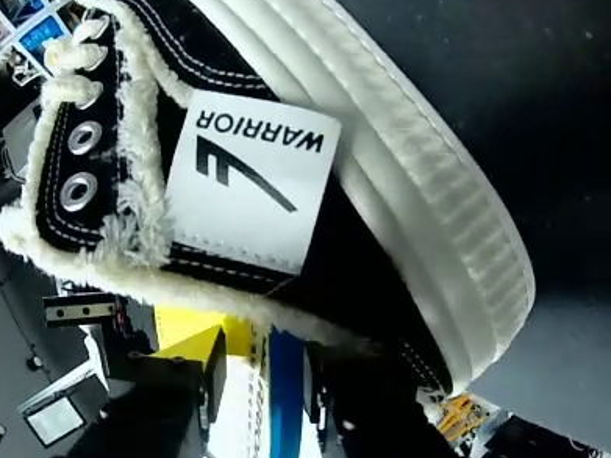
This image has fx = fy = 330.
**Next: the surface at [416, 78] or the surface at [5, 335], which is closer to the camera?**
The surface at [416, 78]

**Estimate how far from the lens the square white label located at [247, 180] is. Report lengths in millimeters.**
68 millimeters

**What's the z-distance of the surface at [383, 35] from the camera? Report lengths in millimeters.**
73 millimeters

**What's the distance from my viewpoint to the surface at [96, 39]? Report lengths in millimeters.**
85 millimeters

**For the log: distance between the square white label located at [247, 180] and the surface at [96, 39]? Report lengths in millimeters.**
85 millimeters

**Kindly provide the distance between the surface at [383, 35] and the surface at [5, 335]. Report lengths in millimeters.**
3059 millimeters

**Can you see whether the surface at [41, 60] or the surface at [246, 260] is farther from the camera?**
The surface at [41, 60]

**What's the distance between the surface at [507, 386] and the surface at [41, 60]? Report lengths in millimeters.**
2907 millimeters

